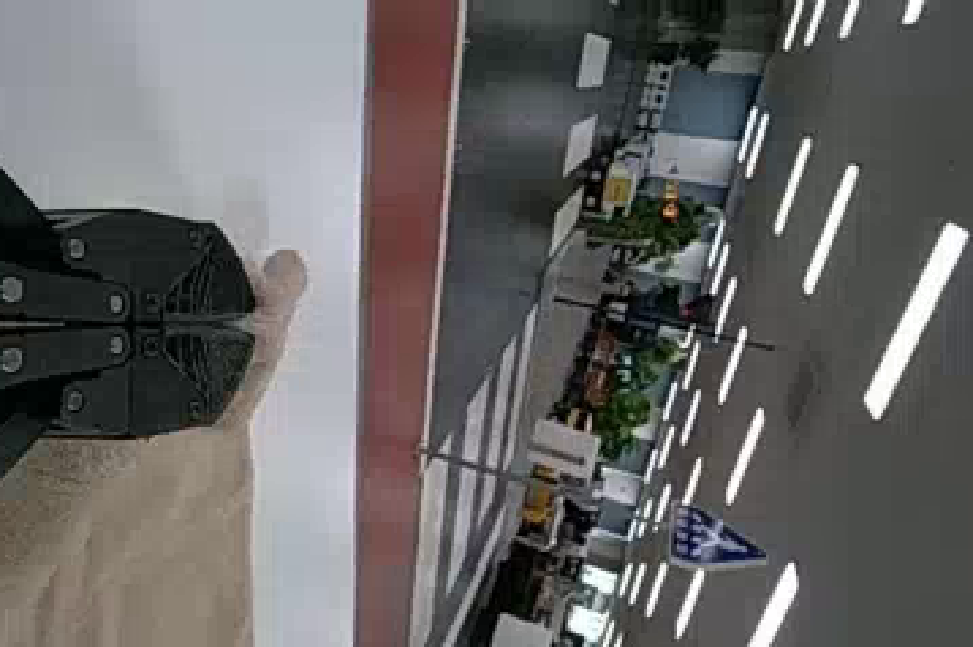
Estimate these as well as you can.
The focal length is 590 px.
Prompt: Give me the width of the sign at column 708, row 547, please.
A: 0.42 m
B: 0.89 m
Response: A

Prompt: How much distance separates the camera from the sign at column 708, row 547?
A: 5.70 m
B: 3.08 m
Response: B

